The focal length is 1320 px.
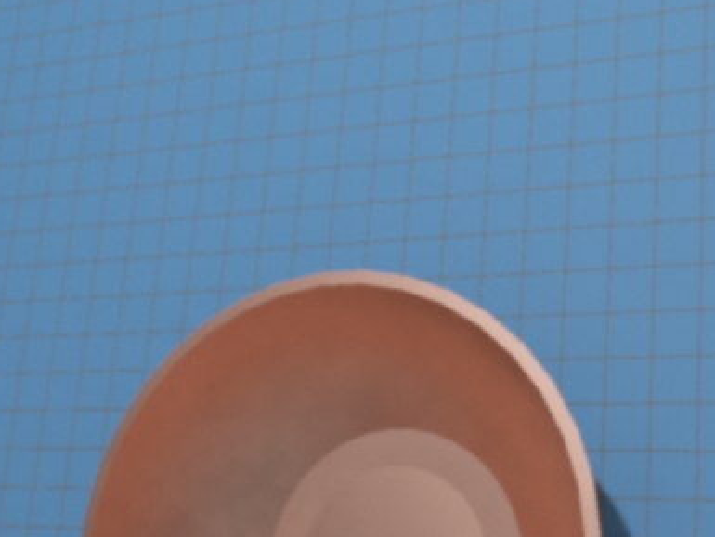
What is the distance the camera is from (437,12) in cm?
35.4

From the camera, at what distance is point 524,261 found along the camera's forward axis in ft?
1.05

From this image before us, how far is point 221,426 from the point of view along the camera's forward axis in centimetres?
32.1

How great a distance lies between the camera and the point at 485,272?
325 mm

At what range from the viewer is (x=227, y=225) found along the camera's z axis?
365 millimetres

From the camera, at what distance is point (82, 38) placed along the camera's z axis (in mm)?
410

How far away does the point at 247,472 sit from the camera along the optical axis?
32.5 centimetres

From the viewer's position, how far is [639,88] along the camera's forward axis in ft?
1.05

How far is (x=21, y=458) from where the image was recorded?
14.72 inches
